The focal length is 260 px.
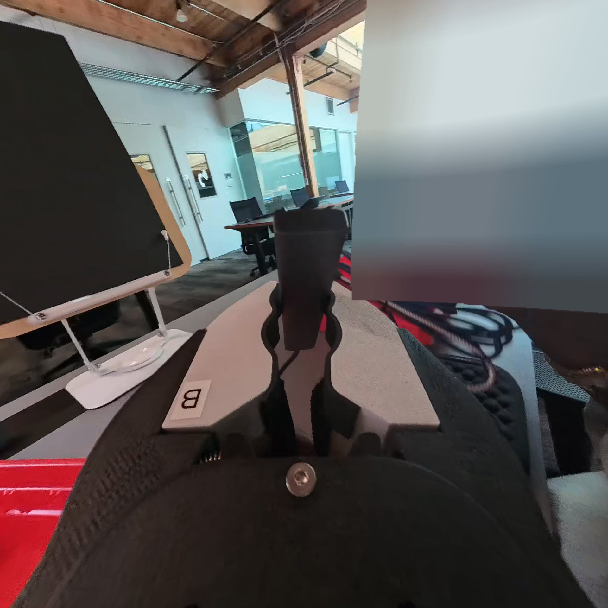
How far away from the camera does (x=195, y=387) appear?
7.2 centimetres

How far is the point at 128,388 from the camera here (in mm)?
443

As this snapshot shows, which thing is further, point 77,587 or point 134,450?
point 134,450

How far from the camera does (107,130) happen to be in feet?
1.56

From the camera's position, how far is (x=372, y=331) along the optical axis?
93mm

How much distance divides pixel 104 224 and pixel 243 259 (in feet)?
14.61

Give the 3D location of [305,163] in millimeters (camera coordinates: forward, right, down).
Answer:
(4587, 26, -2531)

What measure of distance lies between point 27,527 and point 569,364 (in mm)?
500

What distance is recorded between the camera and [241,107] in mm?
4886

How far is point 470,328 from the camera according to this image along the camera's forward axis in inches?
15.41

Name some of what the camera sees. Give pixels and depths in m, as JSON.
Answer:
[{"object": "black foam mat", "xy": [493, 401], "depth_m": 0.274}, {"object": "dark grey hub", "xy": [307, 260], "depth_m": 0.095}, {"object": "white stand", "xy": [130, 370], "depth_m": 0.491}]

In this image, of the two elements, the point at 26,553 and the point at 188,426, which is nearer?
the point at 188,426

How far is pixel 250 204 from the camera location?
3.31m

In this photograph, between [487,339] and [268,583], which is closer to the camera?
[268,583]

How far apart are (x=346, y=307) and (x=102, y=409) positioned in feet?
1.60

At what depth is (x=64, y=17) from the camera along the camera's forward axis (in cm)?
287.0

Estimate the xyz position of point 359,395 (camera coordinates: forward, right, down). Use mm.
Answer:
(70, 15, 25)

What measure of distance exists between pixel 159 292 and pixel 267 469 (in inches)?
166.60
